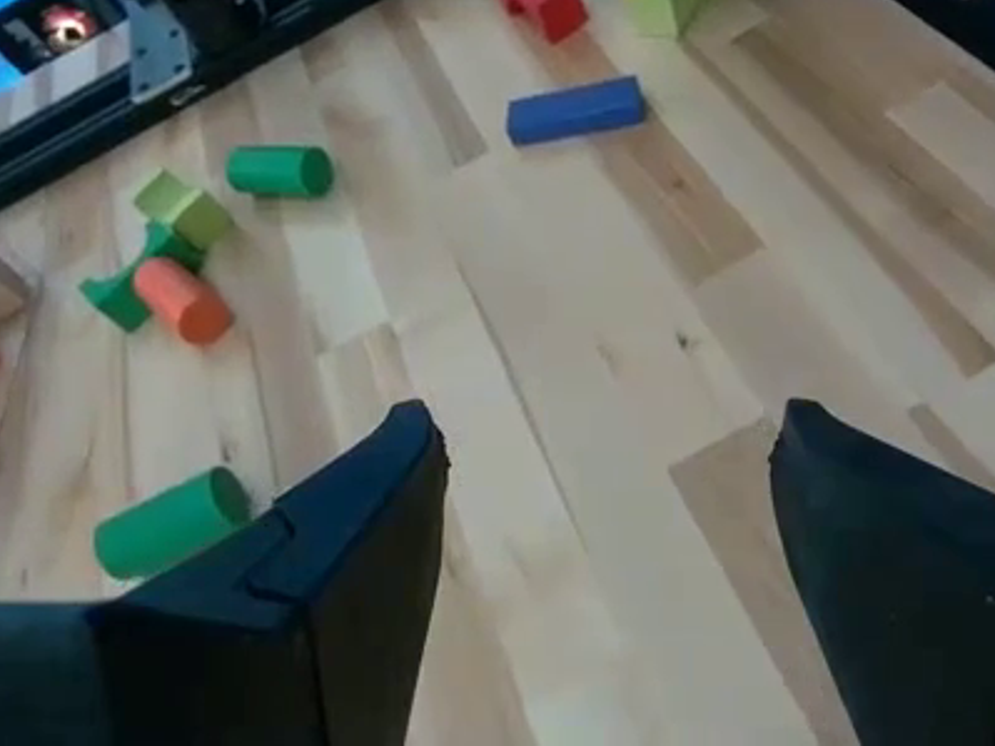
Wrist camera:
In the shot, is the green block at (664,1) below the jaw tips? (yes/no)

No

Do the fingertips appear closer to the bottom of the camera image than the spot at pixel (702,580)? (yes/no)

No

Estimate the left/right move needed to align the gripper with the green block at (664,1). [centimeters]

6.3 cm right

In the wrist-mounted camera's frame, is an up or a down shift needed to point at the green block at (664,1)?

Up

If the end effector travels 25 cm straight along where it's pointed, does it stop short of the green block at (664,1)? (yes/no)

Yes

